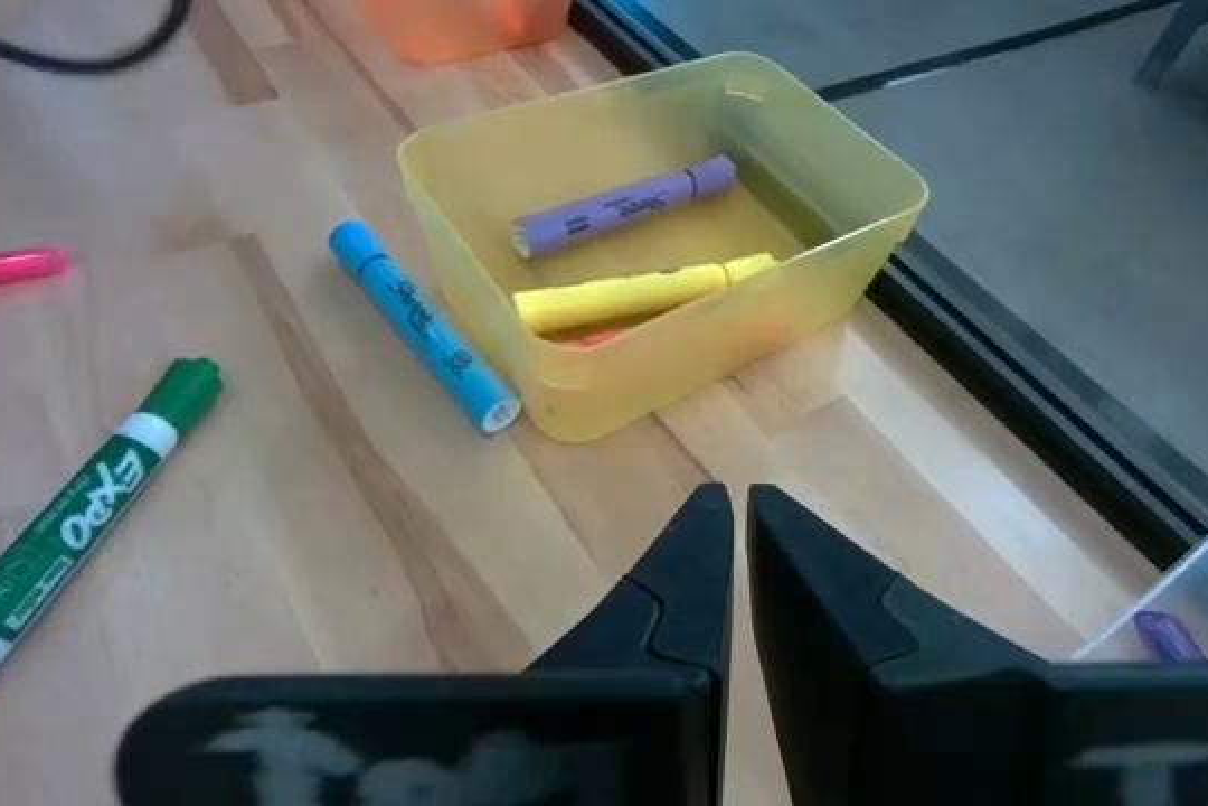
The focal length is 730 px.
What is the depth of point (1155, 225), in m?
1.939
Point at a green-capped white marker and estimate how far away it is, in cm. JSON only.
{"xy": [12, 592], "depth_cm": 20.4}
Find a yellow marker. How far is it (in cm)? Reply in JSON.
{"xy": [600, 301], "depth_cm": 30.3}
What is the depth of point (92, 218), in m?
0.311
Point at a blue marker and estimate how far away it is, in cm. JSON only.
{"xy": [491, 404], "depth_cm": 26.5}
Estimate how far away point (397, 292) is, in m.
0.289
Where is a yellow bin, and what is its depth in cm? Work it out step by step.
Location: (824, 202)
Endpoints: (625, 78), (732, 368)
Apparent size = √((732 − 625)² + (368 − 78)²) = 309 px
Physical size ≈ 13.7 cm
Distance = focal length × physical size ÷ apparent size = 730 × 13.7 ÷ 309 = 32.4 cm
